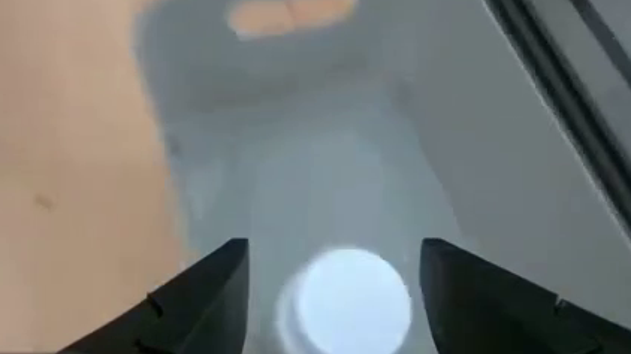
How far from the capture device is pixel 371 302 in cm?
14.4

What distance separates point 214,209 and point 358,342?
0.11 m

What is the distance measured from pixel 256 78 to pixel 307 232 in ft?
0.28

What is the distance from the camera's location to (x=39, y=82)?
0.25 metres

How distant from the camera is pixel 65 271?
206 millimetres

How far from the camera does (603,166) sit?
0.859ft

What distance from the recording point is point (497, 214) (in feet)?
0.74

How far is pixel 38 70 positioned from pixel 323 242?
0.593 feet

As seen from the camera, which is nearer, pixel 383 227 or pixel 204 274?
pixel 204 274

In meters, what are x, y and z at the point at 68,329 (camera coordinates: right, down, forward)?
(-0.107, 0.066, 0.196)

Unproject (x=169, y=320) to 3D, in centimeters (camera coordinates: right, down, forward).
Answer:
(-2.0, 2.0, 6.4)

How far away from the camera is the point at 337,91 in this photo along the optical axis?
268 mm

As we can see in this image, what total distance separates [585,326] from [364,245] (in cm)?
16.8

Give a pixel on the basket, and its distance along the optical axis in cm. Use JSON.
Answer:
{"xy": [524, 203], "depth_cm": 20.7}

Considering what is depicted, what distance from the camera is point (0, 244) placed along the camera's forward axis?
206 mm

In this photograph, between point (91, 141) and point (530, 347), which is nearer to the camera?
point (530, 347)

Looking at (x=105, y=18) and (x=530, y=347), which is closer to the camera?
(x=530, y=347)

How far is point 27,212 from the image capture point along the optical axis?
0.21 m
